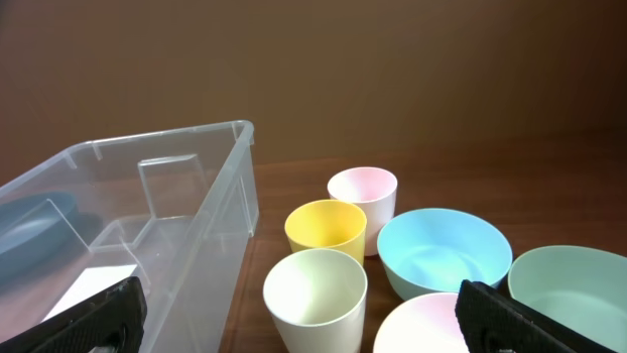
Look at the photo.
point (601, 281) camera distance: 281 mm
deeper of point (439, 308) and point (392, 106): point (392, 106)
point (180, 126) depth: 612 mm
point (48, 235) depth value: 380 mm
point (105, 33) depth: 535 mm
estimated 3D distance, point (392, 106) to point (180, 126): 392 mm
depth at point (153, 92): 581 mm
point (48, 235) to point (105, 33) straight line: 346 mm
